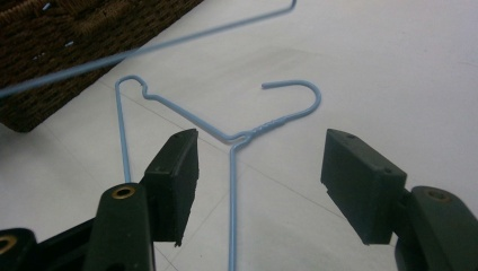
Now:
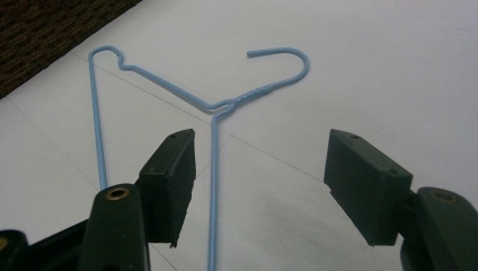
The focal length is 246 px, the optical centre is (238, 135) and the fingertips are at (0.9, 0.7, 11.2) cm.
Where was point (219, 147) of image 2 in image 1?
[237, 176]
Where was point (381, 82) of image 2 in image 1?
[389, 115]
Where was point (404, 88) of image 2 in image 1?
[411, 120]
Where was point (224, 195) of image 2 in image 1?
[242, 224]
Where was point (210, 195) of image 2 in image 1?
[229, 223]
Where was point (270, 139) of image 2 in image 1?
[284, 170]
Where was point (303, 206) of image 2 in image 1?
[316, 236]
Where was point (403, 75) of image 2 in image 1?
[410, 107]
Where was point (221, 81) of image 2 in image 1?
[238, 113]
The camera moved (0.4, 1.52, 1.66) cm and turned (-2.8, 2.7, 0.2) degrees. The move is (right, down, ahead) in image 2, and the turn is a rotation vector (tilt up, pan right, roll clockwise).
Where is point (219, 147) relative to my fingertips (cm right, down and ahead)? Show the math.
In image 1: (237, 176)
Lens distortion: small
With the camera's turn undone = (237, 176) rotated by (2.8, -2.7, -0.2) degrees = (226, 164)
Parallax in y = 164 - 147 = 17 px
Pixels from centre = 164 - 135 = 29 px
Depth = (focal length · move down - pixels from centre · move ahead) / parallax = (246 · 1.52 - 29 · 1.66) / 17 = (373.92 - 48.14) / 17 = 325.78 / 17 = 19.2 cm
Right of the camera = (x - centre x) · depth / focal length = (219 - 238) · 19.2 / 246 = -1.5 cm
Down from the camera = (y - centre y) · depth / focal length = (147 - 135) · 19.2 / 246 = 0.9 cm
From the fingertips = (right, down, depth) - fingertips = (-1.5, 0.9, 19.2) - (0.9, 0.7, 11.2) = (-2.4, 0.2, 8.0) cm
If I closed now, would that point be between the fingertips? no
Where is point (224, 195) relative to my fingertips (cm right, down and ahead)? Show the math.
In image 1: (242, 224)
Lens distortion: small
With the camera's turn undone = (242, 224) rotated by (2.8, -2.7, -0.2) degrees = (231, 211)
Parallax in y = 211 - 195 = 16 px
Pixels from centre = 211 - 135 = 76 px
Depth = (focal length · move down - pixels from centre · move ahead) / parallax = (246 · 1.52 - 76 · 1.66) / 16 = (373.92 - 126.16) / 16 = 247.76 / 16 = 15.5 cm
Right of the camera = (x - centre x) · depth / focal length = (224 - 238) · 15.5 / 246 = -0.9 cm
Down from the camera = (y - centre y) · depth / focal length = (195 - 135) · 15.5 / 246 = 3.8 cm
From the fingertips = (right, down, depth) - fingertips = (-0.9, 3.8, 15.5) - (0.9, 0.7, 11.2) = (-1.8, 3.1, 4.3) cm
If I closed now, would that point be between the fingertips? no
